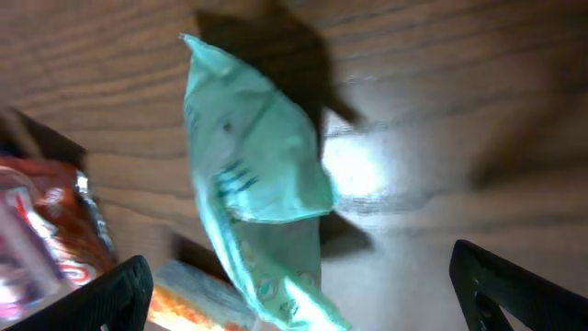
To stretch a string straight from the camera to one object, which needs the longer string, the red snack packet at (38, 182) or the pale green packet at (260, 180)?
the red snack packet
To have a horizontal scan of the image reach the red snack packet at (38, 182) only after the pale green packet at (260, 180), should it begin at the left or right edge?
right
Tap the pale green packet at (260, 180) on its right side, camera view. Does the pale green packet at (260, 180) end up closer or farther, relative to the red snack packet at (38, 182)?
closer
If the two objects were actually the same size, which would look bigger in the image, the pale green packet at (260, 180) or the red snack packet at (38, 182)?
the pale green packet
